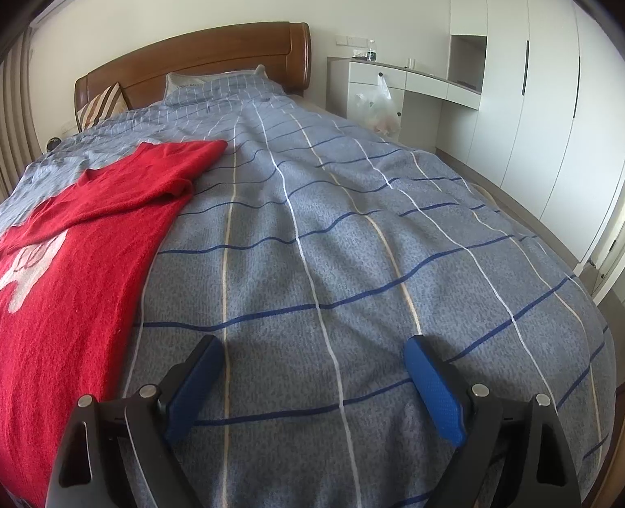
Find the distance between the point at [243, 398] and the point at [424, 222]. (in cm) A rough figure will do. Don't use digits. -> Fourteen centimetres
Find the distance between the point at [455, 205] and the point at [360, 201]. (in cm) A rough figure will do. Don't use digits. -> Eight centimetres
Find the distance between the point at [257, 305] and the point at [462, 222]. (in cm) A rough figure will do. Don't use digits. -> Fourteen centimetres
Where along the depth axis is the point at [462, 222], counting from the camera? (in cm) A rough figure will do. Don't use digits. -> Fifteen centimetres
Compare the depth of the point at [455, 205] and the point at [257, 305]; which is closer to the camera? -> The point at [257, 305]
What's the camera depth reading for the point at [360, 201]? (in cm) A rough figure will do. Don't use digits. -> Seventeen centimetres
How far away from the viewer does the point at [424, 222] sit? (in cm) A rough figure will do. Don't use digits. -> Fifteen centimetres
